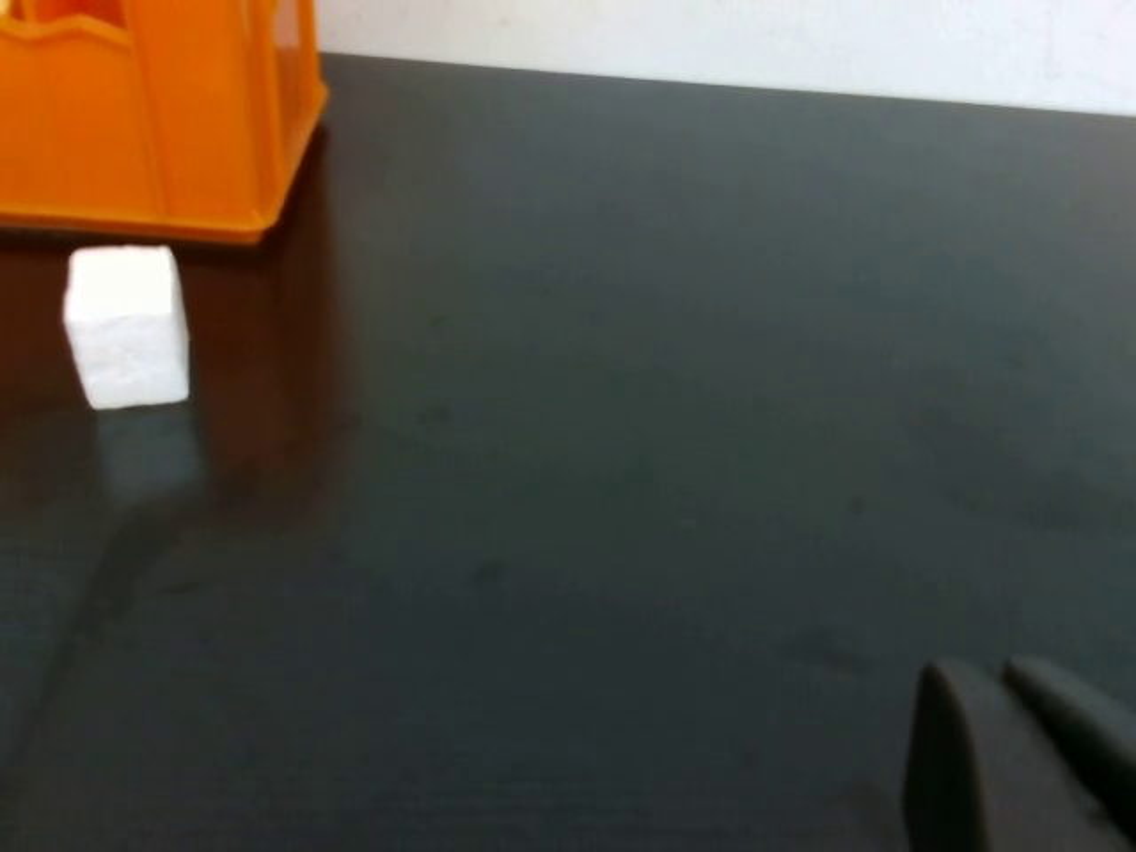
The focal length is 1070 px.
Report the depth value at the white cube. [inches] Around 12.0 inches.
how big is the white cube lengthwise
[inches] It comes to about 1.8 inches.
